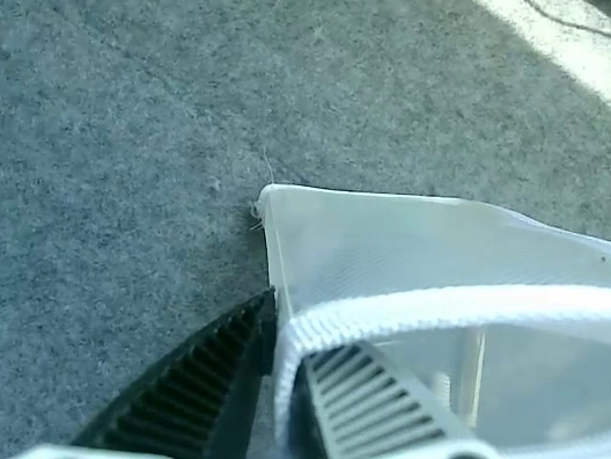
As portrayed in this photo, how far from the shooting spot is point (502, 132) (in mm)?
315

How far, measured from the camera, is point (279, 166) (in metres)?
0.31

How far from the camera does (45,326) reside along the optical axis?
28.8cm

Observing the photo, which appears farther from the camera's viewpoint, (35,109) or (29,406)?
(35,109)

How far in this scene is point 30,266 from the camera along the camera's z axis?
11.52 inches

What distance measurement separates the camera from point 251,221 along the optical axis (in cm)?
30.1

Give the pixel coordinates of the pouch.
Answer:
[420, 242]

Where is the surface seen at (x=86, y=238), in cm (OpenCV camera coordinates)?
(-12.5, 0.5, 29.6)

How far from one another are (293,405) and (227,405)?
1.5 centimetres

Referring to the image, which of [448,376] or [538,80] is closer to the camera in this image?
[448,376]

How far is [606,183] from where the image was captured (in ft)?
1.03

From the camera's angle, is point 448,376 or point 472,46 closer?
point 448,376

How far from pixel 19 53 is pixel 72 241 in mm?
119

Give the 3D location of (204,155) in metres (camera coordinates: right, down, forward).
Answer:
(-0.059, -0.043, 0.306)

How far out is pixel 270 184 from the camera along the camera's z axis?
0.30 metres

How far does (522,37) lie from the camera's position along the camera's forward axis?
0.32 metres

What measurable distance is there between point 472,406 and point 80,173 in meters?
0.25

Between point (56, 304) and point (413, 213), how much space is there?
0.670 ft
